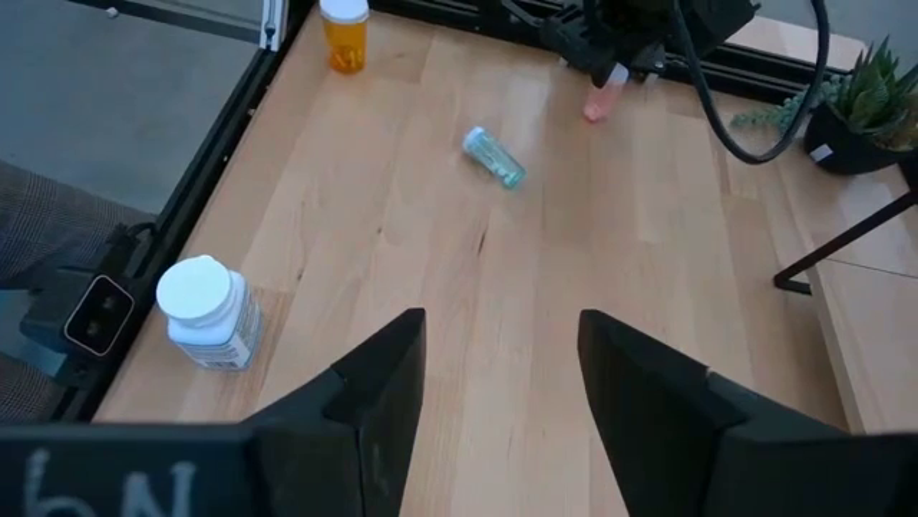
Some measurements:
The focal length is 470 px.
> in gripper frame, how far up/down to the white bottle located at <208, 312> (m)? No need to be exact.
0.07 m down.
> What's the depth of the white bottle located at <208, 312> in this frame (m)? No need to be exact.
0.26 m.
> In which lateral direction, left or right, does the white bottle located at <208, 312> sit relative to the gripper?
Left.
